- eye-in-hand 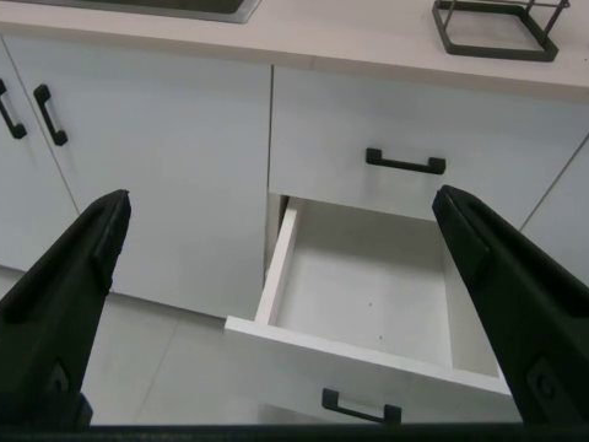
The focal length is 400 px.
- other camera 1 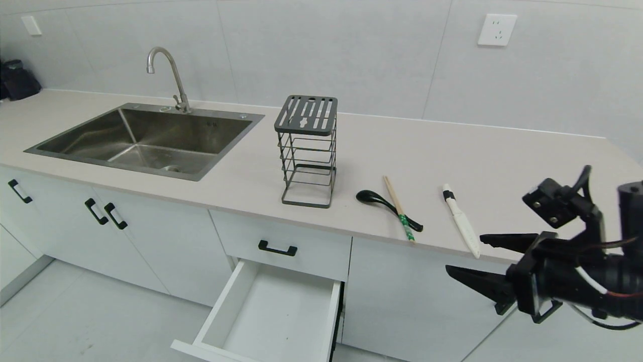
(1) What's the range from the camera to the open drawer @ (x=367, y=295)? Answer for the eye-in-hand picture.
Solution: Roughly 720 millimetres
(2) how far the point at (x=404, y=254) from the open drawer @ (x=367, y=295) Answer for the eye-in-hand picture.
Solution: Roughly 122 millimetres
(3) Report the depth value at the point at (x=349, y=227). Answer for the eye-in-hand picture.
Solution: Roughly 813 millimetres
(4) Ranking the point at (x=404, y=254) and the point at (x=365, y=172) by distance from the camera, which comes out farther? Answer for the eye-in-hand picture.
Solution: The point at (x=404, y=254)
